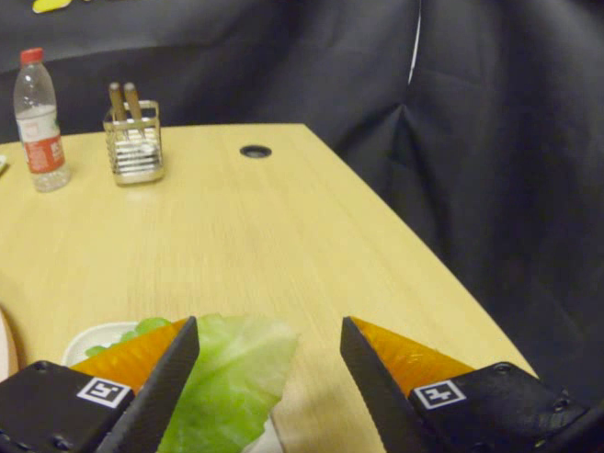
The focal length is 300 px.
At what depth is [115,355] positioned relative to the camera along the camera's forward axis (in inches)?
3.71

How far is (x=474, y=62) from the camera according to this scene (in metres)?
0.510

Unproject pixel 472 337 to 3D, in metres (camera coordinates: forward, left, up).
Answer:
(0.230, -0.164, -0.128)

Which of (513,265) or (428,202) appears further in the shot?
(428,202)

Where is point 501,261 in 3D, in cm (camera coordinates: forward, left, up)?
(58.9, -47.8, -11.3)

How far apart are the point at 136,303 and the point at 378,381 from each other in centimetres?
21.4

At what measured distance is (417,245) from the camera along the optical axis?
345 millimetres

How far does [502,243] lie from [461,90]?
43.4cm

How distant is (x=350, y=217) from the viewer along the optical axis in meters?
0.384

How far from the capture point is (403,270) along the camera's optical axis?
308mm

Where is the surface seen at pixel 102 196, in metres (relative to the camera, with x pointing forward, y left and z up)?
(0.334, 0.269, 0.039)

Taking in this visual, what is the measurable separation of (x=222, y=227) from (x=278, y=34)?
618mm

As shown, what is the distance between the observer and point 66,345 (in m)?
0.164

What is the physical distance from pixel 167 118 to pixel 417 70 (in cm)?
70.3

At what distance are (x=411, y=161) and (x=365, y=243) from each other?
0.578 meters

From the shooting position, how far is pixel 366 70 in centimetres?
70.9

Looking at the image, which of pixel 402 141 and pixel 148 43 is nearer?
pixel 148 43

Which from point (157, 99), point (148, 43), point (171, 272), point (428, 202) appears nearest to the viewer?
point (171, 272)

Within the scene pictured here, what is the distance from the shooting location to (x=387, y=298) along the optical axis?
0.273 m

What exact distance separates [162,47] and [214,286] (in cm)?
64.8

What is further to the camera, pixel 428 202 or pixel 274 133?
pixel 428 202

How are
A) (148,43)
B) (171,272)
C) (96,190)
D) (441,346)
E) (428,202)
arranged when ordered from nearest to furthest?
(441,346)
(171,272)
(96,190)
(148,43)
(428,202)

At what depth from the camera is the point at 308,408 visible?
0.569ft
